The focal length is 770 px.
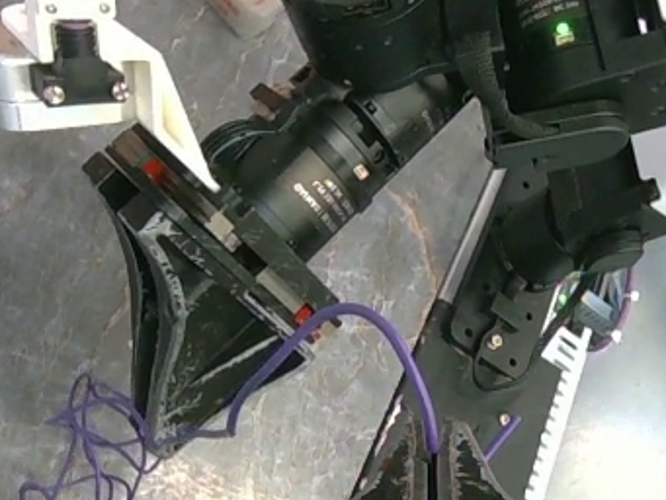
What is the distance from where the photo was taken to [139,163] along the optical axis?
277 mm

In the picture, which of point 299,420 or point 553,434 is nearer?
point 299,420

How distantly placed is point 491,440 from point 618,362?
0.15 m

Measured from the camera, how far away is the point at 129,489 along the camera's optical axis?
0.40 metres

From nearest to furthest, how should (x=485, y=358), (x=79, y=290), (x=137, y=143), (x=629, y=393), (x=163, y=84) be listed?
(x=163, y=84)
(x=137, y=143)
(x=79, y=290)
(x=485, y=358)
(x=629, y=393)

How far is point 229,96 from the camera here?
51.3cm

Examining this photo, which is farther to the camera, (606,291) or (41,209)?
(606,291)

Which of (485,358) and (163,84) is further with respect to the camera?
(485,358)

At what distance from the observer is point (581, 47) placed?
281 millimetres

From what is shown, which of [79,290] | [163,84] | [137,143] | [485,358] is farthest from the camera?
[485,358]

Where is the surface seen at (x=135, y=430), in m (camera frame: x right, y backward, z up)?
(-0.103, -0.414, -0.096)

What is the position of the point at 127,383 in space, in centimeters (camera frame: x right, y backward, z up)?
(-10.8, -42.1, -7.2)

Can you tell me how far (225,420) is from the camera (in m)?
0.43

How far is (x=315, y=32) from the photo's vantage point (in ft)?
0.83

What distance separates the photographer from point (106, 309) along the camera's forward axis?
43.2 cm

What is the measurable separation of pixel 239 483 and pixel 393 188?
229 millimetres

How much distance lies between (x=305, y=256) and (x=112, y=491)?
183mm

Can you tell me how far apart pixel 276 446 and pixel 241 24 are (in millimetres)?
270

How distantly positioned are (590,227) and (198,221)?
0.876 ft

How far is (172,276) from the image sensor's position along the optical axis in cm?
27.9

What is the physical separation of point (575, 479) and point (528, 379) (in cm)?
7.9

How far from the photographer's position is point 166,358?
0.999ft

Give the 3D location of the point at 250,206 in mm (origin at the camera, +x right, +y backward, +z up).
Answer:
(-27, -271, 14)
